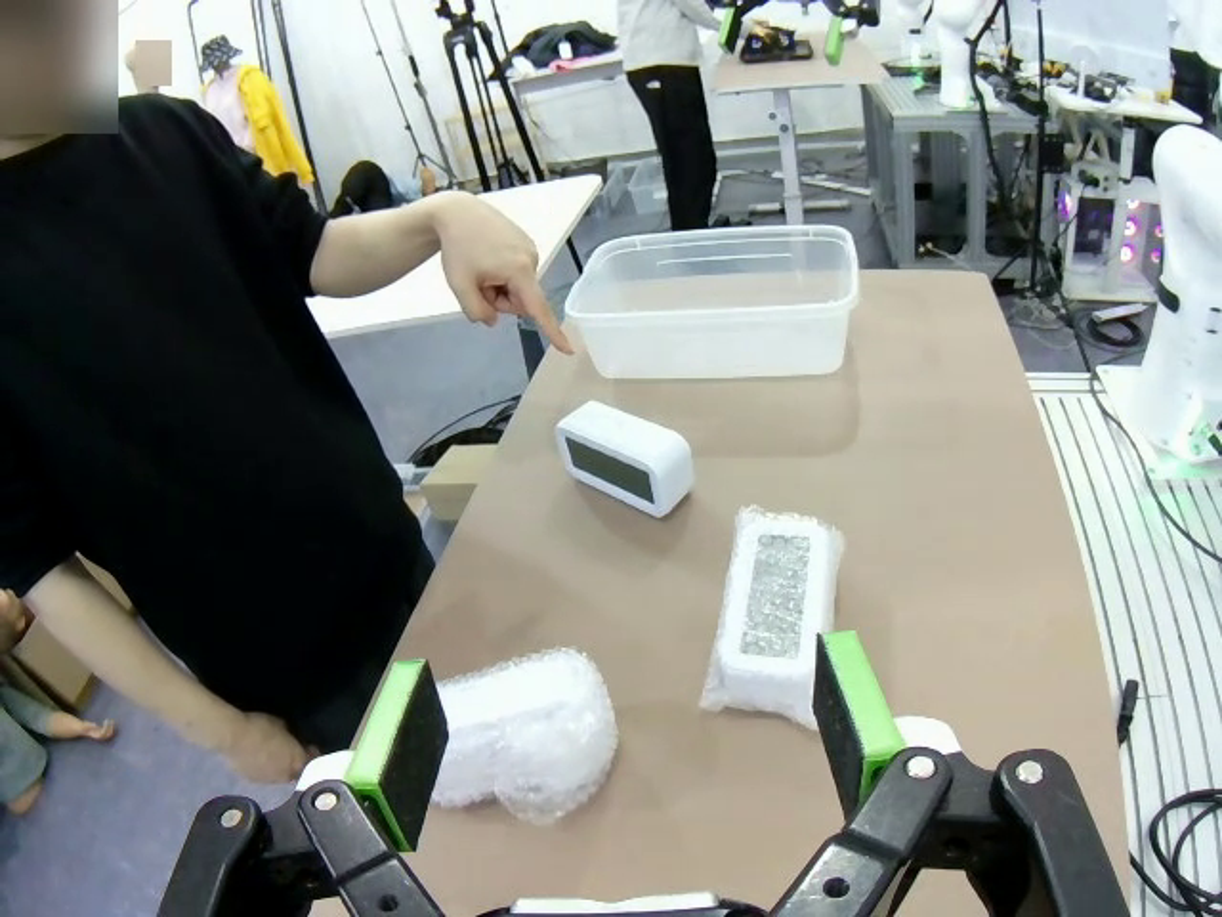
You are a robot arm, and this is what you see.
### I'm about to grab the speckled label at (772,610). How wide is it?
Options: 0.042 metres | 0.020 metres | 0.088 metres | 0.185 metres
0.042 metres

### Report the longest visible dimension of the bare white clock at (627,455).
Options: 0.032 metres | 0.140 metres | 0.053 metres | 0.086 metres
0.140 metres

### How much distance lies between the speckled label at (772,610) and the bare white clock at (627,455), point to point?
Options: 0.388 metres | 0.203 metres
0.203 metres

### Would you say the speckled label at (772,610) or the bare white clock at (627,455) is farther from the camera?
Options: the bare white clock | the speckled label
the bare white clock

